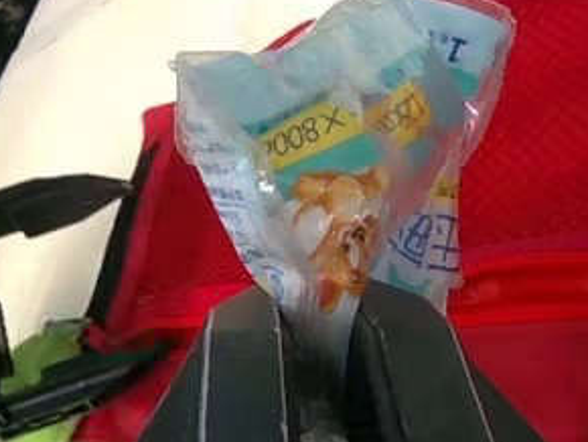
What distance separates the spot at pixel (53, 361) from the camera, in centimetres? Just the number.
31.2
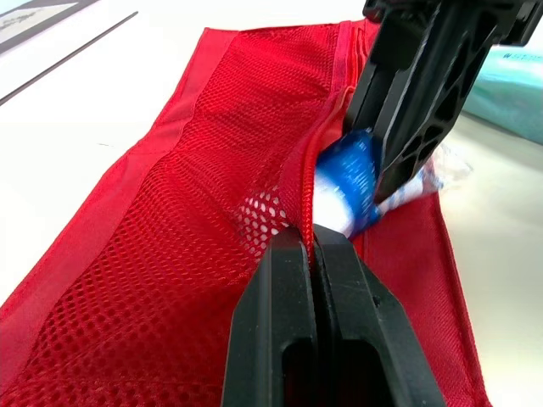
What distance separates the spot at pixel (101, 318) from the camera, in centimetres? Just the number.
11.7
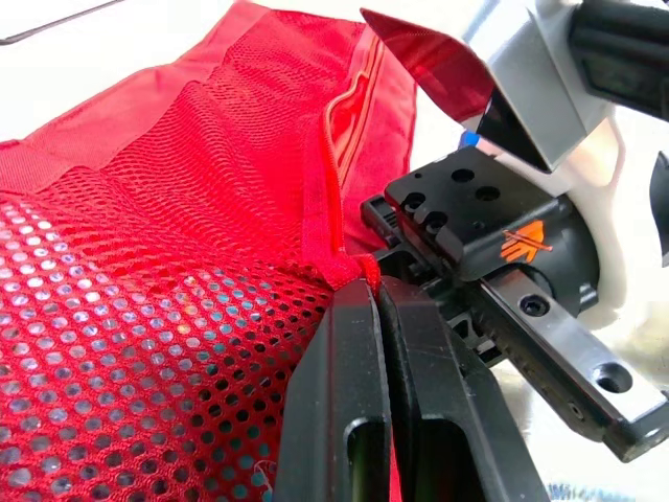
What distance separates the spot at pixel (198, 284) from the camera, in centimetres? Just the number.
11.0
